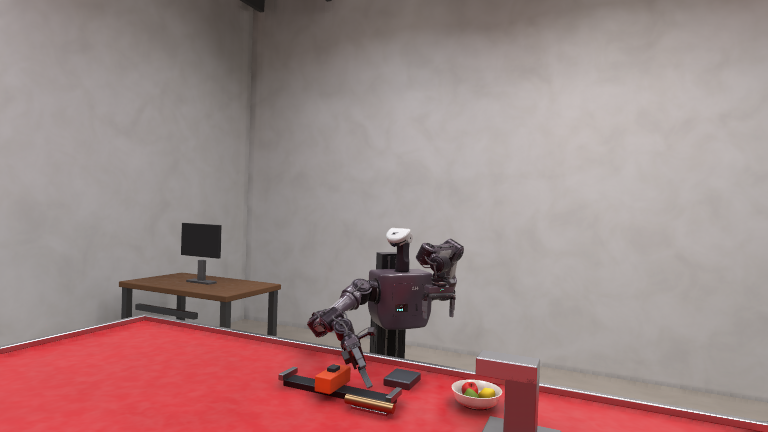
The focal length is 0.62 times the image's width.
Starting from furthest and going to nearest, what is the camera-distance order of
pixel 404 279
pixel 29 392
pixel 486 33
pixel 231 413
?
1. pixel 486 33
2. pixel 404 279
3. pixel 29 392
4. pixel 231 413

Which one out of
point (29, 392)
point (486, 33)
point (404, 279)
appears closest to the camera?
point (29, 392)

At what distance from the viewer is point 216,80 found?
5.457 metres

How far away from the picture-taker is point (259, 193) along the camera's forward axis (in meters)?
5.951

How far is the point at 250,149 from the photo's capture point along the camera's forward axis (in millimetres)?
6005

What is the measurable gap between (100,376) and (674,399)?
4.113 meters

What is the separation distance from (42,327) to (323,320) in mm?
3297

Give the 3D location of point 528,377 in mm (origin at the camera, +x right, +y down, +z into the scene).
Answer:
(375, 419, 1245)

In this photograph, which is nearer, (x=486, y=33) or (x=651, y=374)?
(x=651, y=374)

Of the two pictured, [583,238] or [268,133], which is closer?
[583,238]

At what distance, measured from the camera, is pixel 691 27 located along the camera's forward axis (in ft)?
13.439

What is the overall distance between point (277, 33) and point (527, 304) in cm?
424.7

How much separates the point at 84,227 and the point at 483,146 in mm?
3722

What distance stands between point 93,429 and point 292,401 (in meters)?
0.544

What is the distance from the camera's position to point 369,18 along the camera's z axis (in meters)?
5.330

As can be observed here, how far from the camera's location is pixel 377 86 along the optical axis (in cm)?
529.3

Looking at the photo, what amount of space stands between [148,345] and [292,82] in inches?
168.41

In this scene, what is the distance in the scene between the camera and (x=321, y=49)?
558.2 cm

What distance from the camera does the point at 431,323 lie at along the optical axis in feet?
16.569

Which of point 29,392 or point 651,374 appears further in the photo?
point 651,374

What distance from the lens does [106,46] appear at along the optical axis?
423.6 centimetres

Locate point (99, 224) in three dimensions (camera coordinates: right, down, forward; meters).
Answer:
(-2.513, 0.075, 4.243)

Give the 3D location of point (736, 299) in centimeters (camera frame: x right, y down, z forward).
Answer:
(291.7, 69.1, 397.5)
